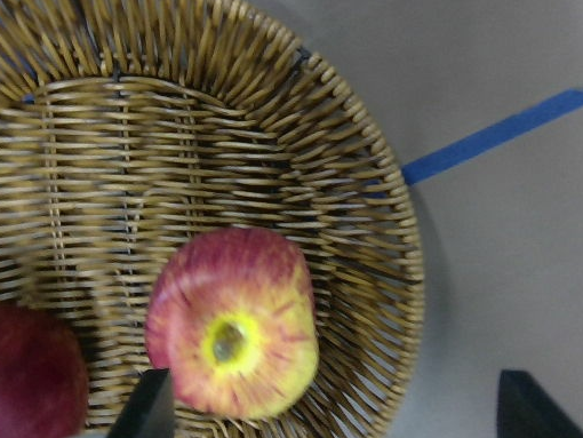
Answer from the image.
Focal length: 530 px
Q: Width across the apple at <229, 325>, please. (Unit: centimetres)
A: Approximately 6.3 centimetres
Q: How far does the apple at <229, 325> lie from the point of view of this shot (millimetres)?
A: Approximately 188 millimetres
